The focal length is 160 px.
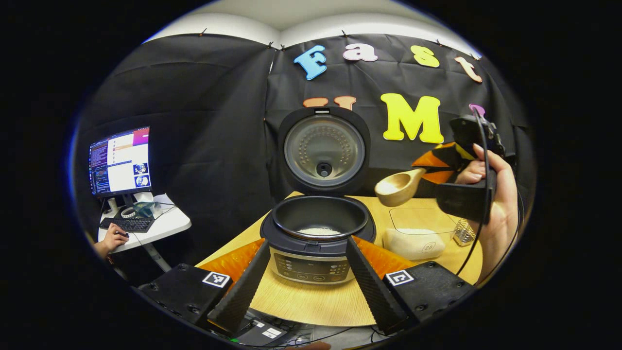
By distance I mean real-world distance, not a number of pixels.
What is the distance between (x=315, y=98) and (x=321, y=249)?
92.4 cm

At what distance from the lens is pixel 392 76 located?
584 millimetres

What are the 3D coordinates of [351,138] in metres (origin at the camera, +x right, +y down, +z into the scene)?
(0.097, -0.103, 0.340)

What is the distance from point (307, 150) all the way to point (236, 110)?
69.6 centimetres

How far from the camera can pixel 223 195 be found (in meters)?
0.82

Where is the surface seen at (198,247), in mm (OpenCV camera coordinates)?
(-720, 516, 701)

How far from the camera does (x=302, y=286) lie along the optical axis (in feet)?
0.81

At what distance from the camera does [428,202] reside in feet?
2.06

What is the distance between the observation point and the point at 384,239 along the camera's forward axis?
0.37 meters

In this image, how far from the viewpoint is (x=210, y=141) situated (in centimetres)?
70.3

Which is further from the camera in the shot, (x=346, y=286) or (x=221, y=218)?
(x=221, y=218)

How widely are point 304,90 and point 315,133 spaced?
729mm

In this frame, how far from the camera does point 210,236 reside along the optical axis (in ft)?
2.54

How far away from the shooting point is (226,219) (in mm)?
851

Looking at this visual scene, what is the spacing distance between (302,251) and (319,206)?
197mm

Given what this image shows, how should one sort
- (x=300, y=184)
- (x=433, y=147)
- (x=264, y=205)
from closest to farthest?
(x=300, y=184) < (x=433, y=147) < (x=264, y=205)

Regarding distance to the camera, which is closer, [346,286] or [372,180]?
[346,286]

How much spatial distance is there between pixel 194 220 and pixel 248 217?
1.241 ft

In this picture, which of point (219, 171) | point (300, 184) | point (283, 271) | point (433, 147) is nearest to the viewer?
point (283, 271)

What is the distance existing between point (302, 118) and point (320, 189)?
8.19 inches

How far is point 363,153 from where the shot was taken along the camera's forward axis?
1.153 feet

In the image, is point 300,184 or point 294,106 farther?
point 294,106

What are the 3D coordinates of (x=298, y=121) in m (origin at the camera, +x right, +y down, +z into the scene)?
(-0.028, -0.148, 0.338)
